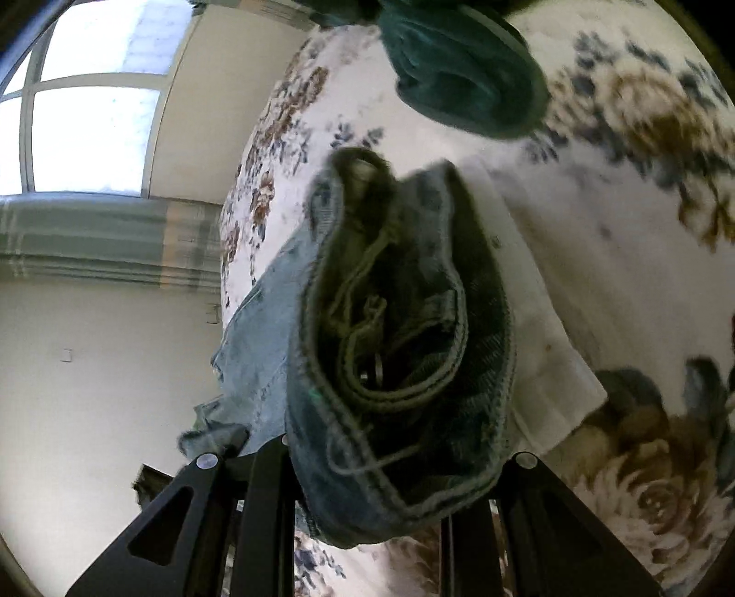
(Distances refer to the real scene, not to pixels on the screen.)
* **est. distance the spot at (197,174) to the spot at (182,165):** 0.10 m
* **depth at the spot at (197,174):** 1.15 m
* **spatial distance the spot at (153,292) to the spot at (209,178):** 0.98 m
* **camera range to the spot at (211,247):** 1.49 m
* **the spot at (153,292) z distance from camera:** 1.60 m
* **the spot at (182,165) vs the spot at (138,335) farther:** the spot at (138,335)
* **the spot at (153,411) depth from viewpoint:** 1.37 m
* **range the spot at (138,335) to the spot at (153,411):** 0.55 m
